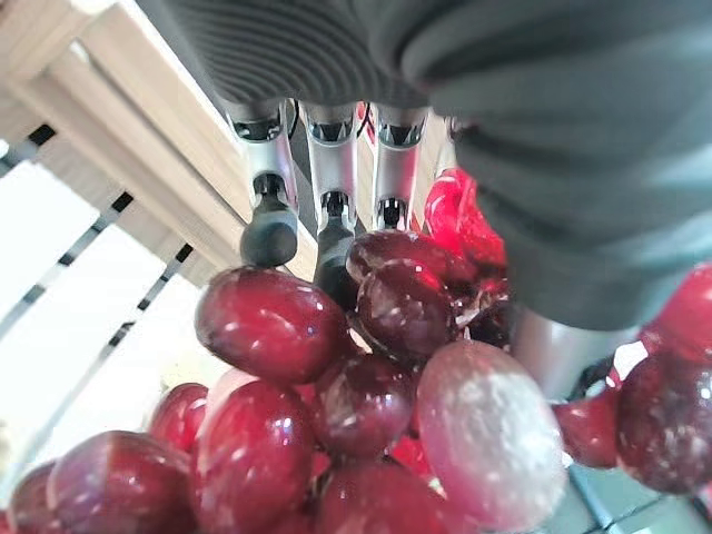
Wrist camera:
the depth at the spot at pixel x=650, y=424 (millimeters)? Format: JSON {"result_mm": 70}
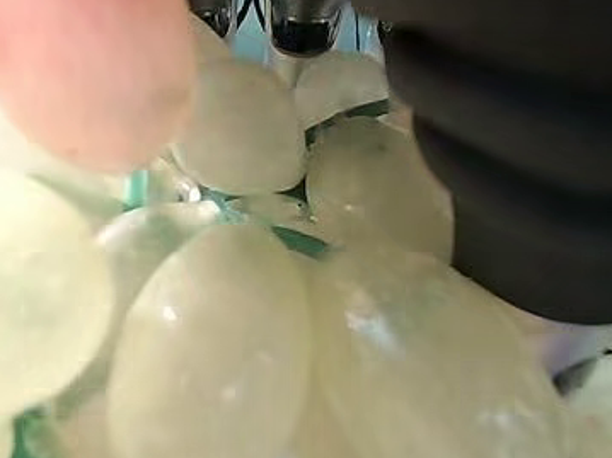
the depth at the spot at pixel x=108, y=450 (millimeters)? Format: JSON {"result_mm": 72}
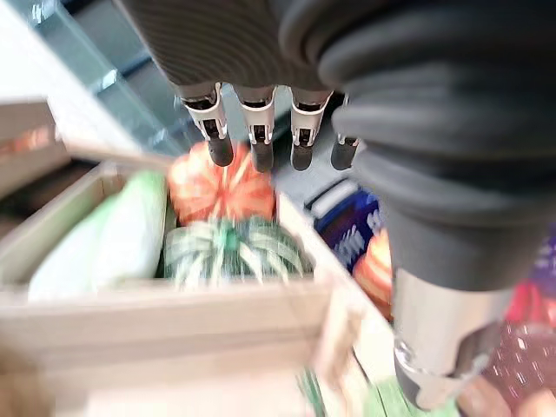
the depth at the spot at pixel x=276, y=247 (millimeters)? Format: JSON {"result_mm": 348}
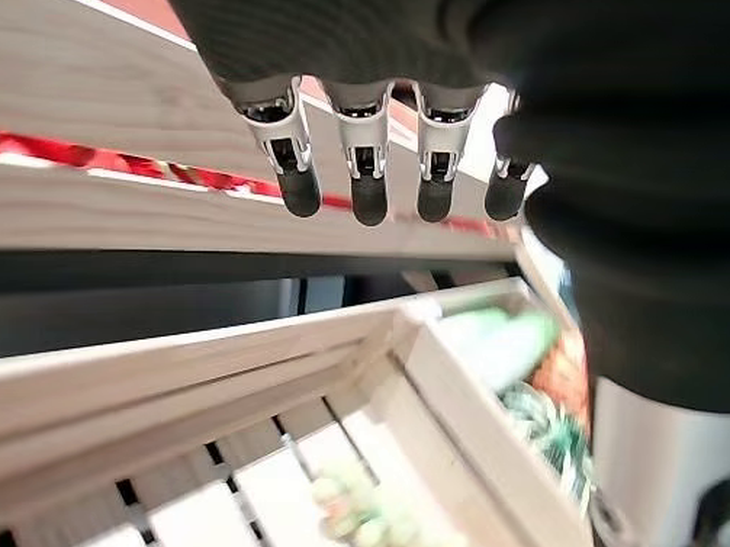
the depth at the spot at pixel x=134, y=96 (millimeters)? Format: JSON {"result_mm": 238}
